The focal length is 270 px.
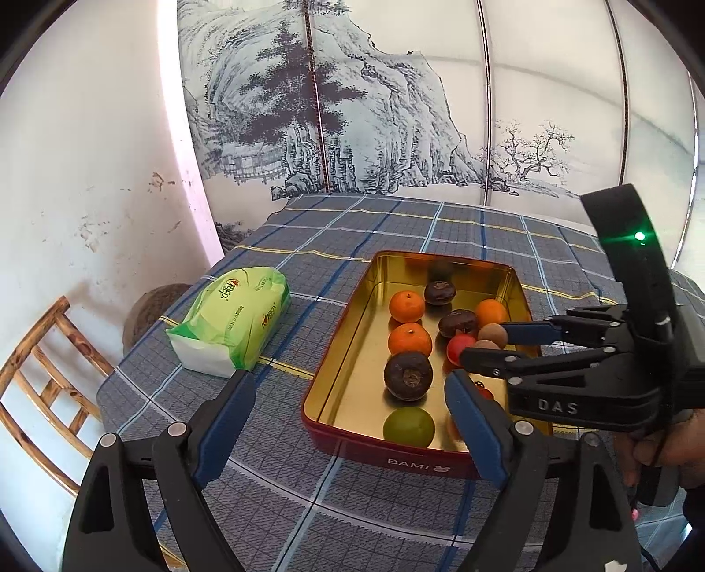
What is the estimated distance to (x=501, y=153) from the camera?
61.9 centimetres

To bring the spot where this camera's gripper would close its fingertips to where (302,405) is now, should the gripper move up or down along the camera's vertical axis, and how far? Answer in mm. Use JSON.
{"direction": "down", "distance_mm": 36}

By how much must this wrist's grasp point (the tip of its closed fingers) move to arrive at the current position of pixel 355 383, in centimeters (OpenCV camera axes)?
(0.5, 4.2, 10.9)

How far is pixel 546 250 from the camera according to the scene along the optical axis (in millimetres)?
417

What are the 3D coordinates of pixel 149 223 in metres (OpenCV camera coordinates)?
(-0.705, -0.264, 0.733)

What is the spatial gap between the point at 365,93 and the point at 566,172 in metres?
0.64

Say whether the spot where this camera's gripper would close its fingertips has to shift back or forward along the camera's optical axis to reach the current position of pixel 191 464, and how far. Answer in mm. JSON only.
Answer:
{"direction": "back", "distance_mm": 75}

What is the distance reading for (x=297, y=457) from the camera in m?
0.18

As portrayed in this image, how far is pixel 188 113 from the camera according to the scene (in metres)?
0.67

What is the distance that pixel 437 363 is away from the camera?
0.25 meters

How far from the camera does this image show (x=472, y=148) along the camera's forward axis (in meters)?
0.64

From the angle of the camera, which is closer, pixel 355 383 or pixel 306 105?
pixel 355 383

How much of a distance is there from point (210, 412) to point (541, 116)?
0.92 meters

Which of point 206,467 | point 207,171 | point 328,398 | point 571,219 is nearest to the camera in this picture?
point 206,467

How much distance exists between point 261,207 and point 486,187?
2.446ft

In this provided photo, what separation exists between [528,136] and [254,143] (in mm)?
843

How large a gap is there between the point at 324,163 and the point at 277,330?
63.5 centimetres

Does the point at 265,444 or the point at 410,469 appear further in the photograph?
the point at 265,444

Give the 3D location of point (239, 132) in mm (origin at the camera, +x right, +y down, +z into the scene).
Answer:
(-365, -545, 712)

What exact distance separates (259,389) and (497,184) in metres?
0.81

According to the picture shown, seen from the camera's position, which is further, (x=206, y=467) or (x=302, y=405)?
(x=302, y=405)

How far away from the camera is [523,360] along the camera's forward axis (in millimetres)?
126

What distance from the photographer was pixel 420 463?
15.1cm

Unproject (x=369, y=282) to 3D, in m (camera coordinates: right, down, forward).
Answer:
(0.022, -0.019, 0.315)

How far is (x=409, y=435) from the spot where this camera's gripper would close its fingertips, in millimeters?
77

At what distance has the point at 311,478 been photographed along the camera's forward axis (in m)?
0.17

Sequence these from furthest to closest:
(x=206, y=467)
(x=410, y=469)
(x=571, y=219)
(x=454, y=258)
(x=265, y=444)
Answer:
(x=571, y=219) → (x=454, y=258) → (x=265, y=444) → (x=410, y=469) → (x=206, y=467)
